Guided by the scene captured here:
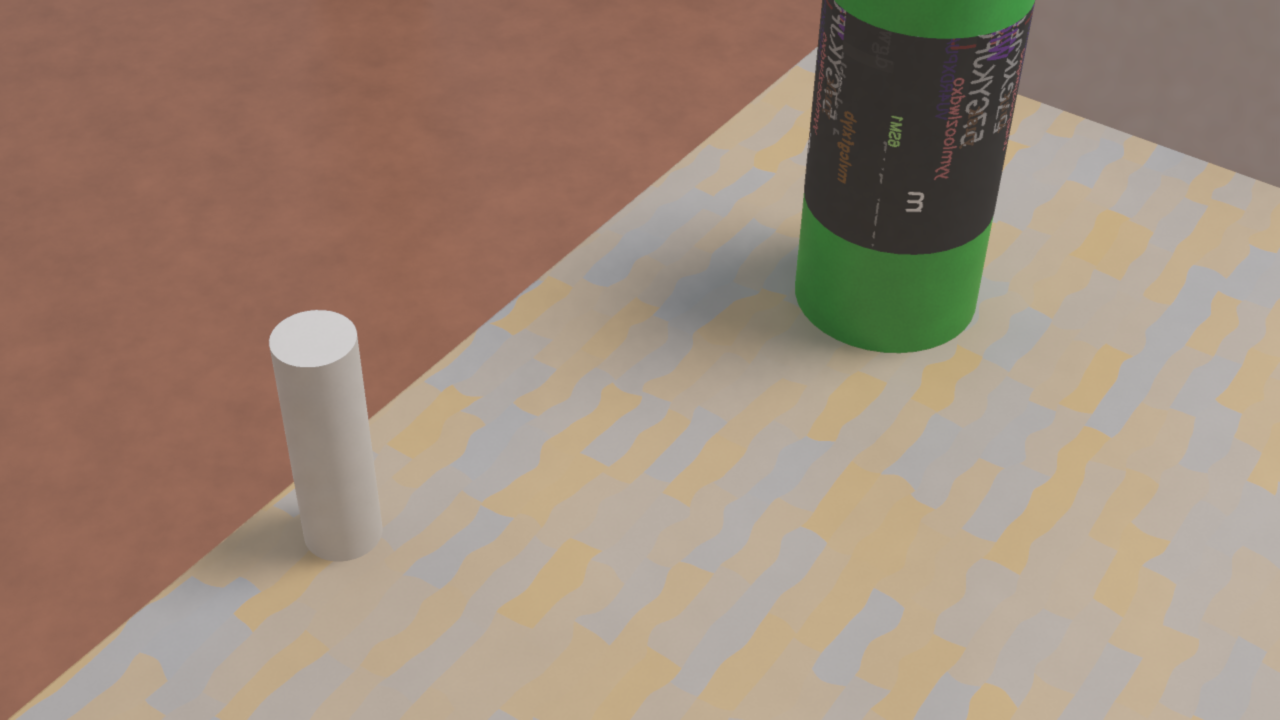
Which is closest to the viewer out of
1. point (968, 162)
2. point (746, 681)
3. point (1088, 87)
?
point (746, 681)

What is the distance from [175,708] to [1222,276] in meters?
0.363

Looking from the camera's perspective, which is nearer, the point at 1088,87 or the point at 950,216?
the point at 950,216

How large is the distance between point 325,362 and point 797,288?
18.7 centimetres

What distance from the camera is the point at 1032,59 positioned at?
76.8 centimetres

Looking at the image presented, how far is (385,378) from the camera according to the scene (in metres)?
1.810

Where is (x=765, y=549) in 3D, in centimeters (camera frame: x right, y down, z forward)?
(3.5, 5.3, 47.1)

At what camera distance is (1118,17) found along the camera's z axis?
2.398 feet

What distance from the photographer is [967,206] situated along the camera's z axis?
0.500 metres

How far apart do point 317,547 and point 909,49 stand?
214 mm

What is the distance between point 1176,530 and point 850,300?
12.0 cm

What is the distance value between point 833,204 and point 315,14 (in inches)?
78.22

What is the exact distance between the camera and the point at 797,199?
59.5cm

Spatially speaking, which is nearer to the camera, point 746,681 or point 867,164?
point 746,681

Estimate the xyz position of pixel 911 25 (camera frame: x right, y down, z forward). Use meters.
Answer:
(0.074, -0.091, 0.456)

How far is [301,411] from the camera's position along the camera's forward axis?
0.428 meters

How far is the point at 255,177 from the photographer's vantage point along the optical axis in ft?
6.827

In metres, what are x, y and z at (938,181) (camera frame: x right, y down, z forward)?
(0.087, -0.052, 0.489)

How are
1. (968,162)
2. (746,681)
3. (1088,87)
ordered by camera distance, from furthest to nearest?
(1088,87), (968,162), (746,681)

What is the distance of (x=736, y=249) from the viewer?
1.879ft

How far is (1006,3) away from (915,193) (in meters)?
0.063

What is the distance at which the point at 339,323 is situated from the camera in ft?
1.410
